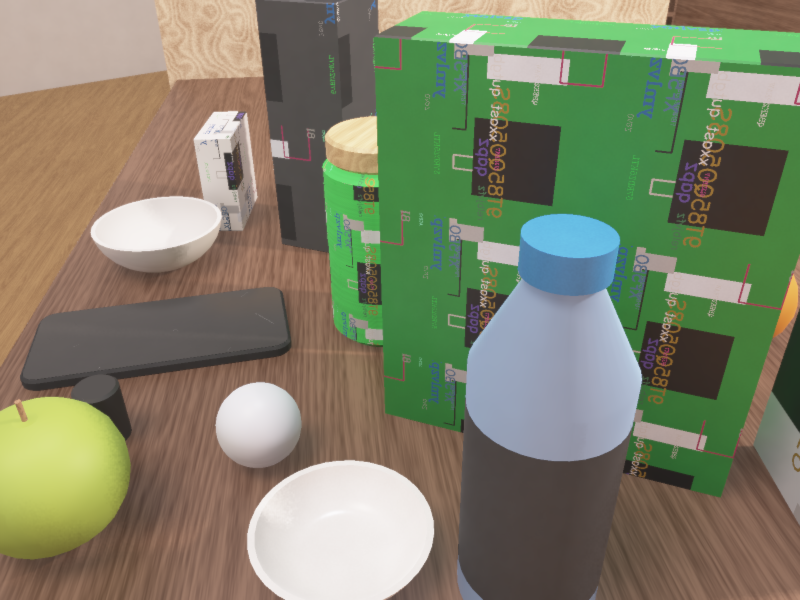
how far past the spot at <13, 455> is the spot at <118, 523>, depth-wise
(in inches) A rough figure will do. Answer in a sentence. The spot at <118, 523> sits deeper in the scene than the spot at <13, 455>, by 2in.
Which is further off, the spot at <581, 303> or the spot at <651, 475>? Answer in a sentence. Of the spot at <581, 303> and the spot at <651, 475>, the one sitting further away is the spot at <651, 475>.
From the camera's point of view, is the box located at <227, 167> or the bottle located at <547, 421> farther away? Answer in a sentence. Between the bottle located at <547, 421> and the box located at <227, 167>, the more distant from the lens is the box.
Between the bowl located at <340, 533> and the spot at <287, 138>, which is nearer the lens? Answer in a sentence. Comparing how far the spot at <287, 138> and the bowl located at <340, 533> are from the camera, the nearer is the bowl located at <340, 533>.
